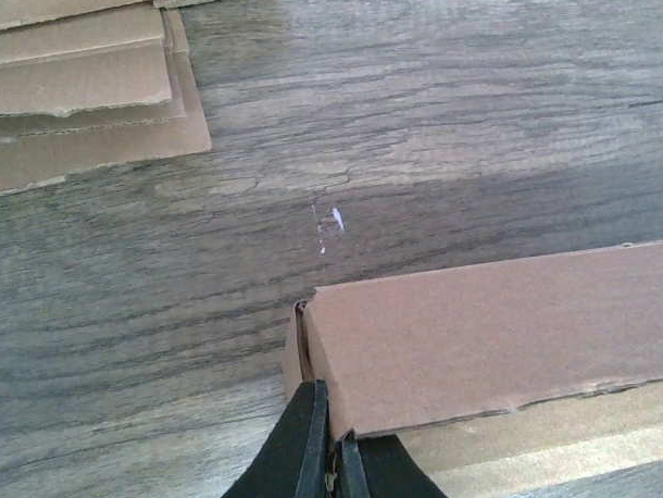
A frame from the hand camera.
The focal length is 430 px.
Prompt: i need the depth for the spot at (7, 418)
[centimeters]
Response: Around 16.8 centimeters.

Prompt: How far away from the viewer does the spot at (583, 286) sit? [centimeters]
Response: Around 11.7 centimeters.

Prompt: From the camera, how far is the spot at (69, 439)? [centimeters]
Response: Around 17.0 centimeters.

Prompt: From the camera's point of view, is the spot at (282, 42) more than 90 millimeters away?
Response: Yes.

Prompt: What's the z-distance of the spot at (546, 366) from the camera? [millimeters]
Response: Around 92 millimeters.

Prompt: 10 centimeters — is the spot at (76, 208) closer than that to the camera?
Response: No.

